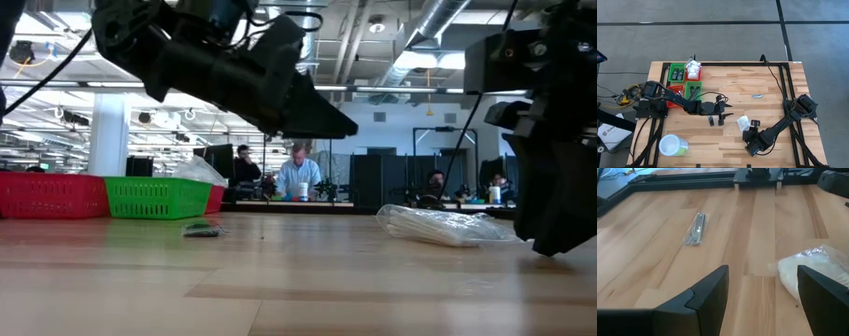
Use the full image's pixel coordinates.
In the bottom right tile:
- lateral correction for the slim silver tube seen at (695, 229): left
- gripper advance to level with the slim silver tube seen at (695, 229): 22.6 cm
